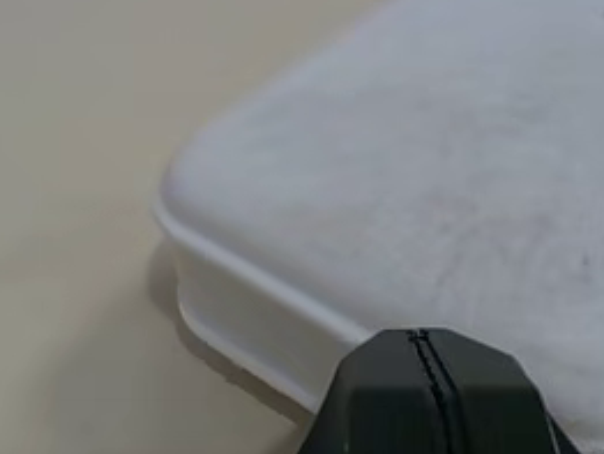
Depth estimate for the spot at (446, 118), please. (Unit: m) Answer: 0.127 meters
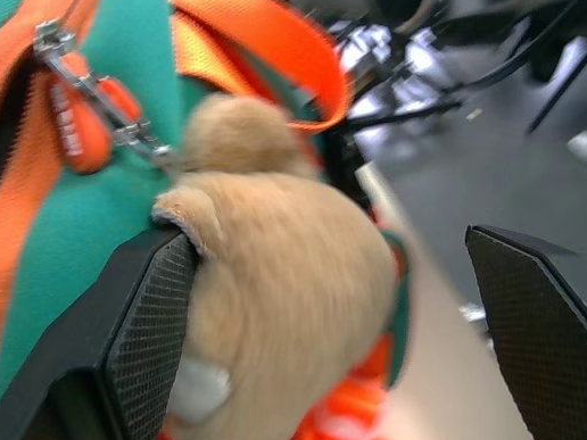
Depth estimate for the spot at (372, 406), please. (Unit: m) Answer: 0.256 meters
